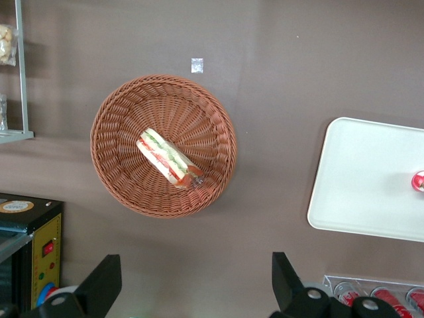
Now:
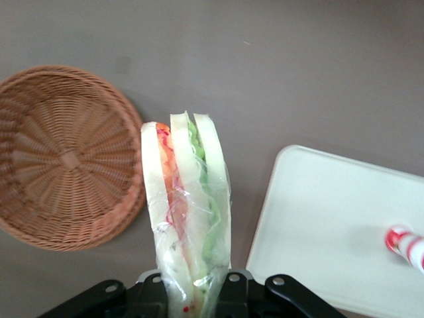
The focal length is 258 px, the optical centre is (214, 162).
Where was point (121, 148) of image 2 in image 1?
[205, 133]
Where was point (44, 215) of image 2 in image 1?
[148, 193]
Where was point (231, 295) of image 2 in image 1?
on the gripper
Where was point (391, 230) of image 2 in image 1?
[417, 175]
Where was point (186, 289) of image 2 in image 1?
moved
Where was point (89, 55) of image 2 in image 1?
[169, 61]
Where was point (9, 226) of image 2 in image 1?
[130, 204]
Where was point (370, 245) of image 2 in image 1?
[401, 188]
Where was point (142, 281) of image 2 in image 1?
on the gripper
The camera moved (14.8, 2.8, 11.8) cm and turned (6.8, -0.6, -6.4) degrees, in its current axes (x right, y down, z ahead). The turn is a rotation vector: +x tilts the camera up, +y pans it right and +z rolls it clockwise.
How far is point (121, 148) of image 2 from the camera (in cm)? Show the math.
In image 1: (205, 133)
Lens distortion: small
Without the rotation = (205, 133) rotated by (-6.8, 0.6, 6.4) degrees = (209, 163)
Disparity in x = 209 - 121 = 88 px
Pixels from centre = 209 - 214 = -5 px
Depth = (focal length * move right - pixels from centre * move ahead) / disparity = (258 * 14.8 - (-5) * 11.8) / 88 = (3818.4 - (-59)) / 88 = 3877.4 / 88 = 44.1 cm
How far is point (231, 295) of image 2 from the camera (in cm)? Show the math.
In image 1: it moves with the camera, so can't triangulate
Depth by eye ≈ 9.9 cm
